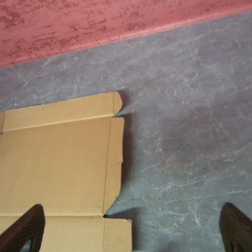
Along the camera's viewing axis, how much farther is the spot at pixel (29, 36) than the spot at pixel (15, 230)? 41.6 centimeters
Work out how far the paper box at (47, 167) is from the camera's viewpoint. 34.4 centimeters
Estimate the distance between the camera and the spot at pixel (165, 240). 24.1 centimeters
Please determine how far apart the spot at pixel (202, 3) and the paper box at (47, 167) are. 45.8 centimeters
depth of the spot at pixel (14, 139) 40.5 centimeters
How far off is the spot at pixel (36, 51) from whoever took this picture? 53.9 centimeters
How much is the distance from the spot at pixel (36, 51) to the spot at pixel (15, 230)? 57.1 centimeters
If you measured straight from the spot at pixel (14, 139) to the spot at pixel (165, 240) with a ruler, what would you get? 35.6 centimeters
